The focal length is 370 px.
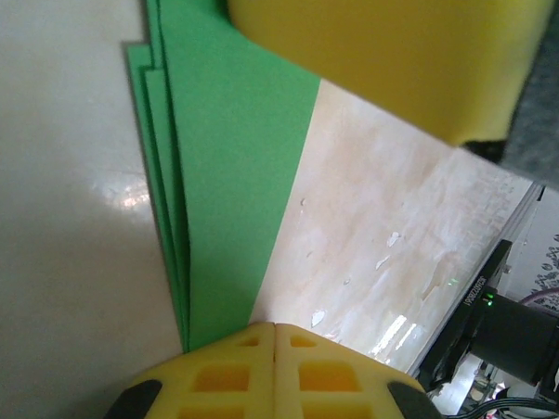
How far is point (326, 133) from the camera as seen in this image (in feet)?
0.279

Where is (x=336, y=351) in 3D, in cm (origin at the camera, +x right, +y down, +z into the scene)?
(1.2, 2.9, 7.5)

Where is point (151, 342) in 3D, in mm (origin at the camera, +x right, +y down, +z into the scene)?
(-23, 24, 66)

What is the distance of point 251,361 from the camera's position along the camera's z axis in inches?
2.79

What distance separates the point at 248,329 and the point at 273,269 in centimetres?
1.5

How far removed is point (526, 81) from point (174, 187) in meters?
0.047

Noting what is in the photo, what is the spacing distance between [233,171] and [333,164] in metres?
0.035

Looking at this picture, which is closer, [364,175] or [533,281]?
[364,175]

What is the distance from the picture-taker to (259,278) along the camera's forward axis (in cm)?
8.2

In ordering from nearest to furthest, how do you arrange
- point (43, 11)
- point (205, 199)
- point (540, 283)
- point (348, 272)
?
point (43, 11) → point (205, 199) → point (348, 272) → point (540, 283)

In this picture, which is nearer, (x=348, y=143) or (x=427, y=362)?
(x=348, y=143)

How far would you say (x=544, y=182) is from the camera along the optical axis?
0.133 ft

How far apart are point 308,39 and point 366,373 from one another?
5.7 cm

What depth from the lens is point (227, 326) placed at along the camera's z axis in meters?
0.080

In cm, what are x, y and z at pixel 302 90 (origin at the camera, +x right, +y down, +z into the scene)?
(0.4, -2.3, 7.1)

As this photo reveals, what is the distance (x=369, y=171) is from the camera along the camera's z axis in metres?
0.107

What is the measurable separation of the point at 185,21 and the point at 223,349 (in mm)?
61

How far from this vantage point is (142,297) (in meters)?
0.061

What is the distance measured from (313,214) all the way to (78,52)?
2.48 inches

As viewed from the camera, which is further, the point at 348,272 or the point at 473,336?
the point at 473,336

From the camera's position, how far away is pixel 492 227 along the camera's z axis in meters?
0.314

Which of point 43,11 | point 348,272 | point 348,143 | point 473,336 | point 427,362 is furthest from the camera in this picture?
point 473,336

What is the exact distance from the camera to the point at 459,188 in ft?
0.622
